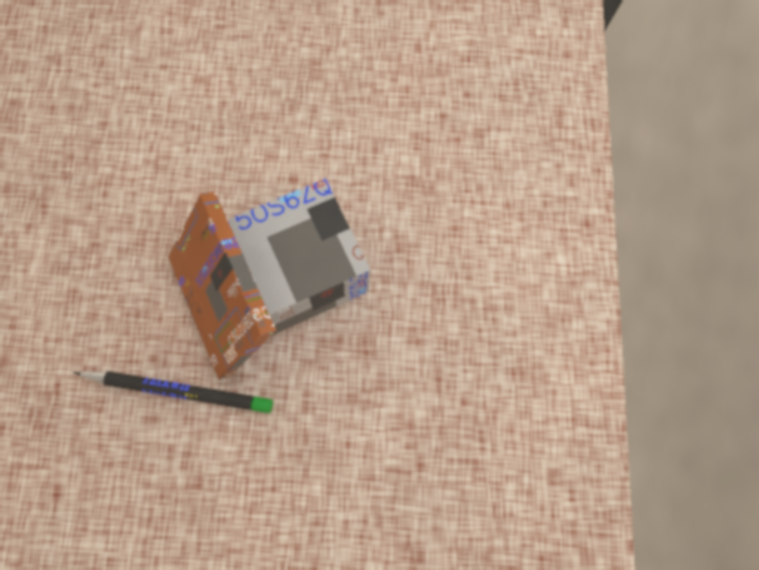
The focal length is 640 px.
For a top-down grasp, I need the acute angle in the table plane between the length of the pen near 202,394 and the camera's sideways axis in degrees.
~9 deg
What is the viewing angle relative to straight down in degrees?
~15 deg
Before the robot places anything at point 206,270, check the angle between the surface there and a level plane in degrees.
~60 deg
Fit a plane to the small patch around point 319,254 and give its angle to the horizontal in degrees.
~0 deg
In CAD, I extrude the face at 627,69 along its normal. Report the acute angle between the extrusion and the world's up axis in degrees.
~90 deg
